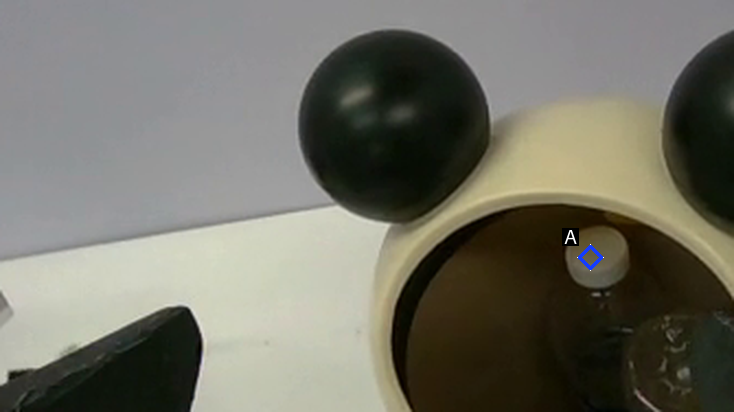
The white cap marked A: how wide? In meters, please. 0.030 metres
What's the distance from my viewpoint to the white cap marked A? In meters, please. 0.425 metres
